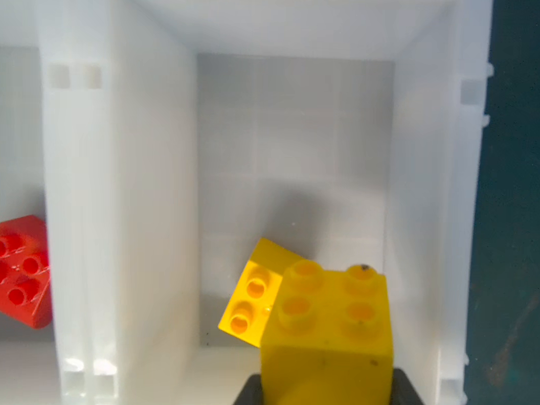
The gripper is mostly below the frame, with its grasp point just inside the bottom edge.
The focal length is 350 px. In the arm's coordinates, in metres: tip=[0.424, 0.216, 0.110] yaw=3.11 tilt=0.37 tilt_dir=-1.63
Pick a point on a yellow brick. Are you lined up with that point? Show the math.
Yellow brick: at (325, 349)
Spot straight below the gripper: (314, 396)
Gap right in the image: about 0.002 m
Gap up in the image: about 0.018 m
Image right, in the arm's axes = (cos(yaw), sin(yaw)) = (cos(3.11), sin(3.11)) = (-1.000, 0.032)
Image up, in the arm's axes = (-sin(yaw), cos(yaw)) = (-0.032, -1.000)
Move = gap right * image right + gap up * image up = 0.002 * (-1.000, 0.032) + 0.018 * (-0.032, -1.000) = (-0.003, -0.018) m
New position = tip + move = (0.424, 0.216) + (-0.003, -0.018) = (0.421, 0.198) m
Distance to move = sqrt((-0.003)^2 + (-0.018)^2) = 0.018 m
Lined up (within 0.02 m)? 0.018 < 0.02, so yes
